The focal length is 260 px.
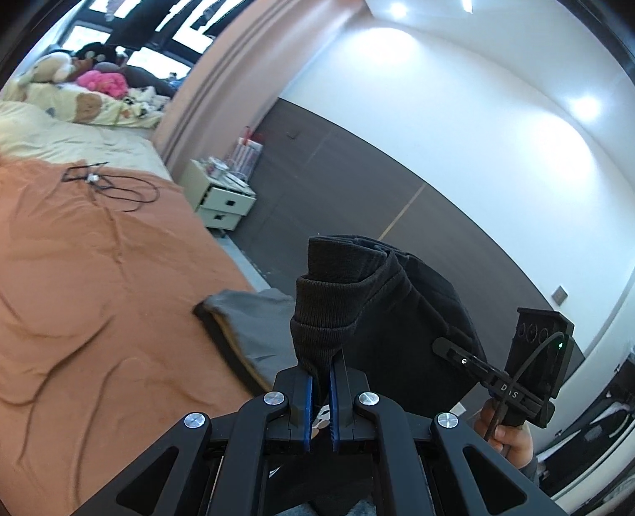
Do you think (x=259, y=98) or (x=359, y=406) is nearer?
(x=359, y=406)

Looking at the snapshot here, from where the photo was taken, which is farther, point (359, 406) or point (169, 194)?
point (169, 194)

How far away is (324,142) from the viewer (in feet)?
4.777

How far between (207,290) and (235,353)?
0.706ft

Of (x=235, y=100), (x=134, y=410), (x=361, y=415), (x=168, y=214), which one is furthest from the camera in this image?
(x=235, y=100)

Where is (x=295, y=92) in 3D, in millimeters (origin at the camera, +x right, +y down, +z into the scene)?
(-160, -1217, 1579)

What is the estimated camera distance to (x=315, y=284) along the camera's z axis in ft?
0.314

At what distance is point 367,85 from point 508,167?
3.191 ft

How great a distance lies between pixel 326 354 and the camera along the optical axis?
0.097 metres

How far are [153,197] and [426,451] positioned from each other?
0.961 meters

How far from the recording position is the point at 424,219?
3.888 feet

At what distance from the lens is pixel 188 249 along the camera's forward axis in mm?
661

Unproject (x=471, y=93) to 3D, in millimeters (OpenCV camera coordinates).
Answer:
(894, -997, 1065)

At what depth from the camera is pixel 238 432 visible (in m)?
0.057

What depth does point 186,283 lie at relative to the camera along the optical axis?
57.1 centimetres

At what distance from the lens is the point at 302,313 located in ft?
0.322

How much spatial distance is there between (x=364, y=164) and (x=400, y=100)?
491 mm

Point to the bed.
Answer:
(88, 284)
